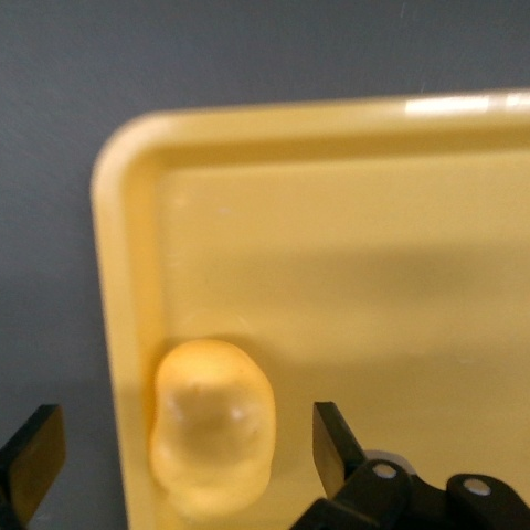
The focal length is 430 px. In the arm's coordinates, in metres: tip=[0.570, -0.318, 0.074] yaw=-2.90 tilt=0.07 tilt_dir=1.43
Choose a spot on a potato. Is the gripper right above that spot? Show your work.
Potato: pixel (213, 426)
Spot straight below the gripper: (196, 389)
Error right in the image ≈ 0.008 m
Error up in the image ≈ -0.017 m
Image right, in the arm's axes = (cos(yaw), sin(yaw)) = (cos(-2.90), sin(-2.90)) = (-0.971, -0.239)
Image up, in the arm's axes = (-sin(yaw), cos(yaw)) = (0.239, -0.971)
Move = error right × image right + error up × image up = 0.008 × (-0.971, -0.239) + (-0.017) × (0.239, -0.971) = (-0.012, 0.015) m
New position = tip + move = (0.570, -0.318) + (-0.012, 0.015) = (0.558, -0.303) m
Length of the move = √((-0.012)² + 0.015²) = 0.019 m
Lined up (within 0.02 m)? 0.019 < 0.02, so yes
